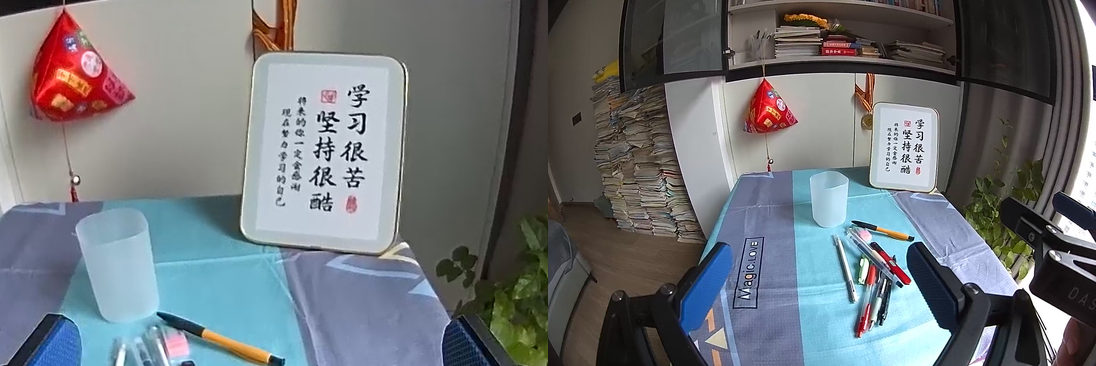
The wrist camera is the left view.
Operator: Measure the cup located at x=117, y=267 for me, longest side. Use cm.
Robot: About 12 cm
